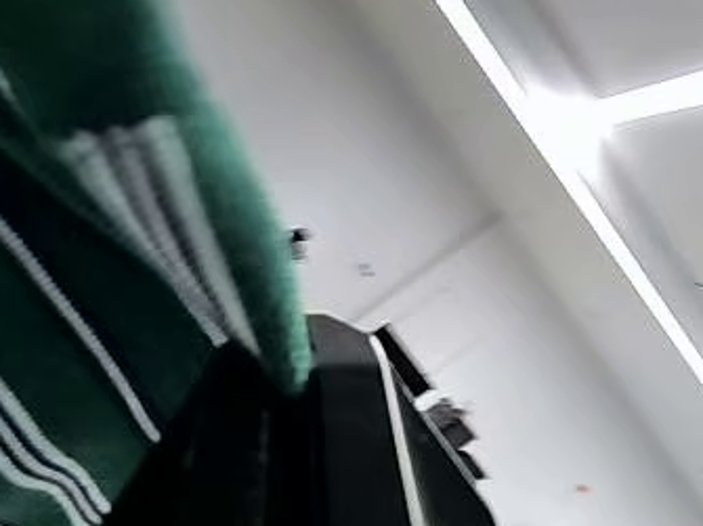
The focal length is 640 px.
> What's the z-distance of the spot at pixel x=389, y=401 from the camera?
The spot at pixel x=389, y=401 lies at roughly 69 mm from the camera.
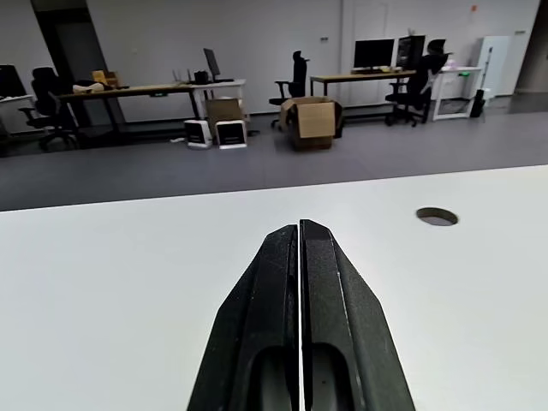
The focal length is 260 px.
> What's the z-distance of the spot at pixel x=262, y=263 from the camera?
The spot at pixel x=262, y=263 lies at roughly 74 mm from the camera.
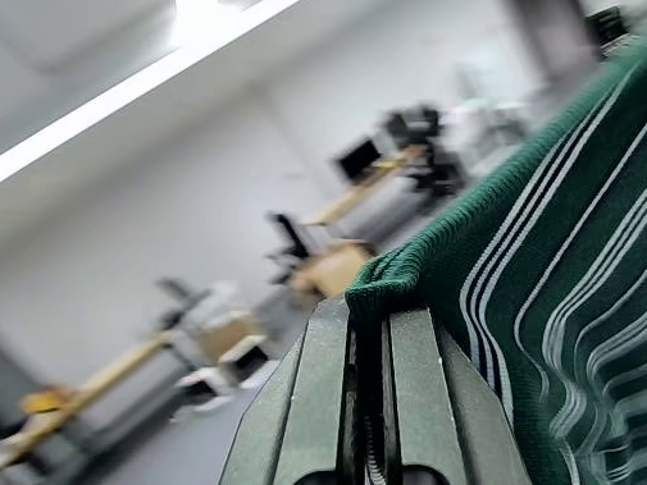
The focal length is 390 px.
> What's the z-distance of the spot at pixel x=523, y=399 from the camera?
The spot at pixel x=523, y=399 lies at roughly 88 mm from the camera.
